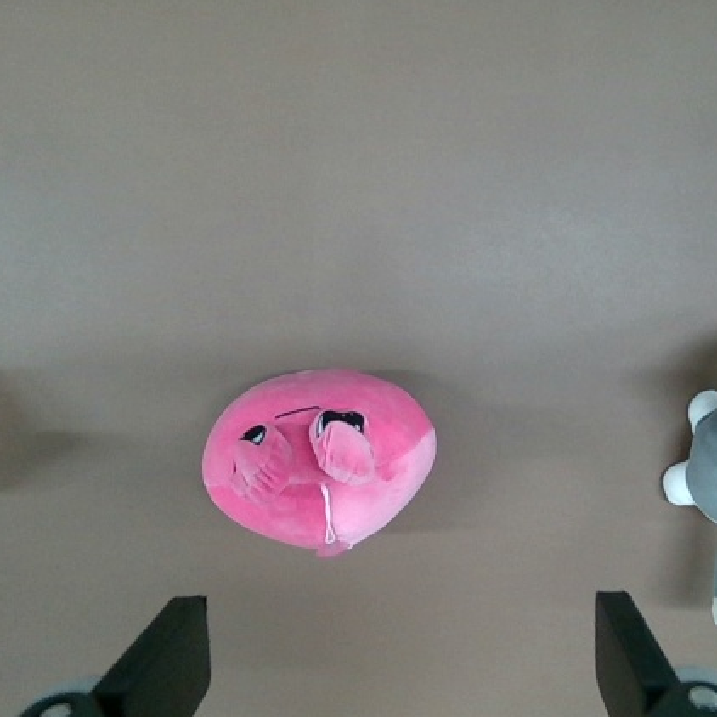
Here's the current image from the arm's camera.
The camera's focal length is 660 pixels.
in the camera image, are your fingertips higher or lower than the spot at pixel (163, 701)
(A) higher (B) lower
A
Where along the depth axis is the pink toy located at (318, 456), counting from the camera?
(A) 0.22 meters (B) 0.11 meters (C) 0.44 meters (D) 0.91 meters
C
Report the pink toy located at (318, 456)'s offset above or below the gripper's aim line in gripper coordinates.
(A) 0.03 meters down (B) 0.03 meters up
A
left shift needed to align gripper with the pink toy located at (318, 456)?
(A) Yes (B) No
A
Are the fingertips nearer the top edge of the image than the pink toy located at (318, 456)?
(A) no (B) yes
A
